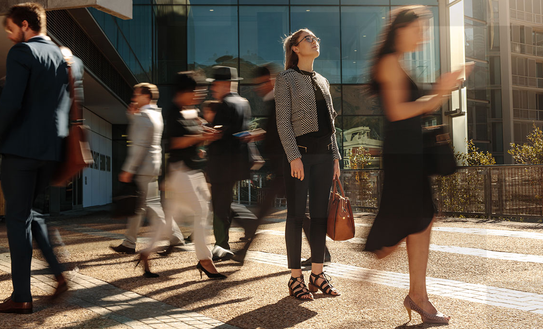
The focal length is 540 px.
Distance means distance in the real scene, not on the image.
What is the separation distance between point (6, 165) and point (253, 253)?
11.6 feet

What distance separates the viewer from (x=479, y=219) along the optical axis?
12068mm

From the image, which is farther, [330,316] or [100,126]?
[100,126]

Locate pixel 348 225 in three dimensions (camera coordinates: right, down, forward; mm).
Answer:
(585, 463, 4096)

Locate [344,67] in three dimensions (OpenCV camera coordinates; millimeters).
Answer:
(2880, -3811, 21212)

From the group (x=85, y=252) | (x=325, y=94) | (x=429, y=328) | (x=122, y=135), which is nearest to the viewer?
(x=429, y=328)

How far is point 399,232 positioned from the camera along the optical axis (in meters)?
3.20

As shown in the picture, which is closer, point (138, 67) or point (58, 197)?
point (58, 197)

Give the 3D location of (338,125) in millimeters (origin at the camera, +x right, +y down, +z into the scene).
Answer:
(2598, -1513, 20916)

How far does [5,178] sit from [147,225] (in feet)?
24.7

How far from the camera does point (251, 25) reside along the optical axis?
21330mm

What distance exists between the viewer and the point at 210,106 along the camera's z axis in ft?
19.4

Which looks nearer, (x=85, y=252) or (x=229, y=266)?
(x=229, y=266)

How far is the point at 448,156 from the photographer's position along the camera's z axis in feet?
10.5

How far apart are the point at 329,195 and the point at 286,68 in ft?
3.58

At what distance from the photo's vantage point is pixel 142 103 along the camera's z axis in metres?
5.53

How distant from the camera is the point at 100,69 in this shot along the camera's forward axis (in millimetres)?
16965

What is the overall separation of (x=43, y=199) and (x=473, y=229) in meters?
11.2

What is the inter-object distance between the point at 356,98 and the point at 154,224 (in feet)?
55.2

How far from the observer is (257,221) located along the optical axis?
543 cm

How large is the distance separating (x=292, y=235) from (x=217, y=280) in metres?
1.07

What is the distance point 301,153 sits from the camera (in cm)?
408

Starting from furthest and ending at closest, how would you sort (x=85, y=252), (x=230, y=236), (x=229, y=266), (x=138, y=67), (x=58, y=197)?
(x=138, y=67) > (x=58, y=197) > (x=230, y=236) > (x=85, y=252) > (x=229, y=266)
